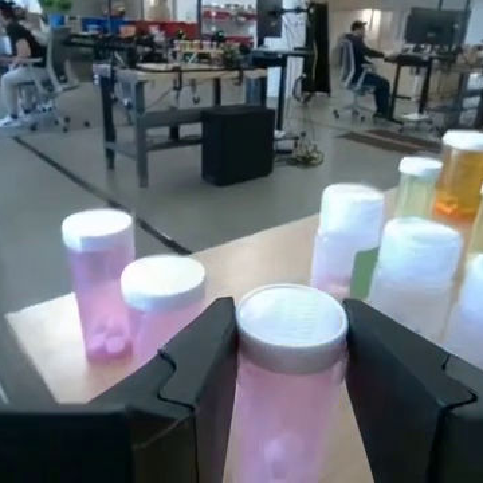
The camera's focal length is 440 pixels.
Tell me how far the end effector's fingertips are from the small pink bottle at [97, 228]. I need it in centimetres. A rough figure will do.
about 10 cm

